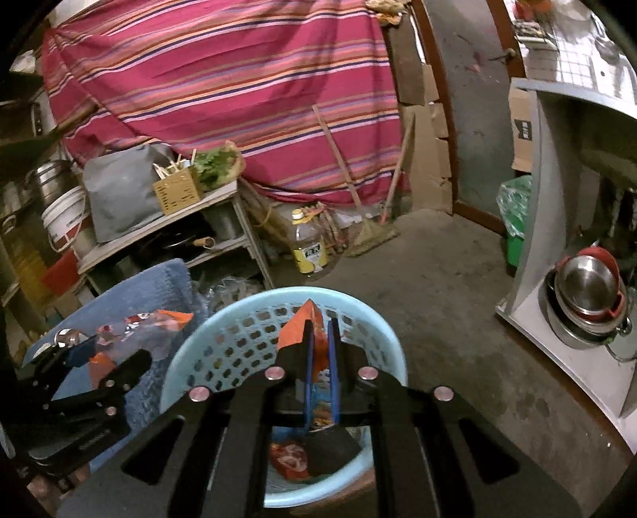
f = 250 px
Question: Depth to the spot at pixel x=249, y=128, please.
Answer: It's about 1022 mm away.

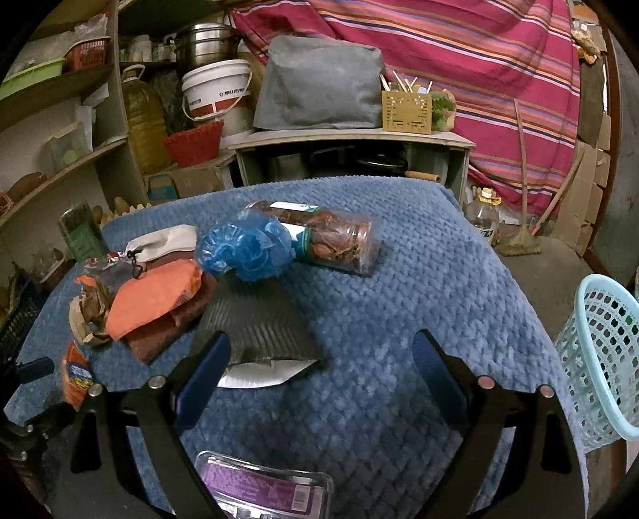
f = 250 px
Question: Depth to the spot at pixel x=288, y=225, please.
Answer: It's about 235 mm away.

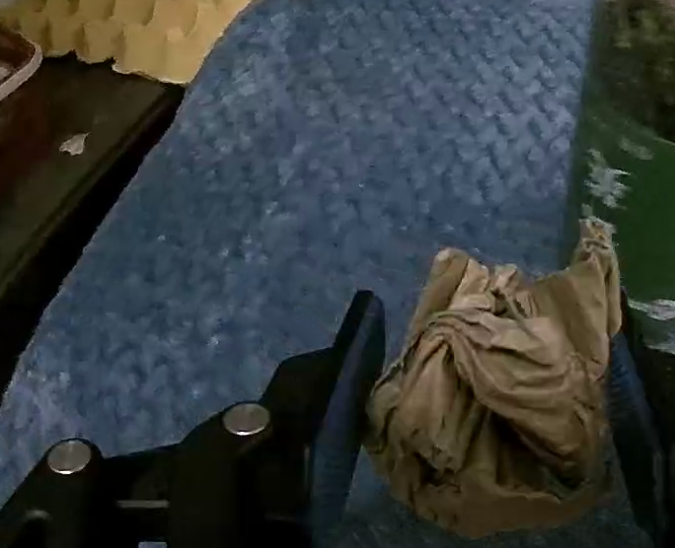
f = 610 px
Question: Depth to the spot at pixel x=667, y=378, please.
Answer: It's about 83 mm away.

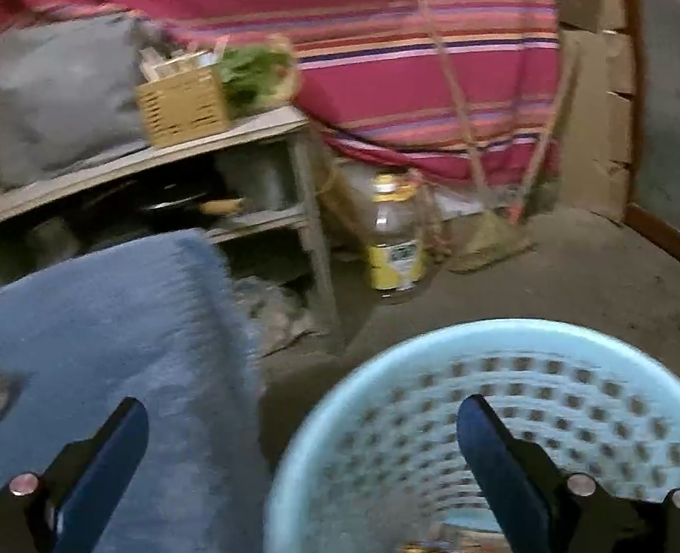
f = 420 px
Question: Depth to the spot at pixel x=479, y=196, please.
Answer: It's about 1264 mm away.

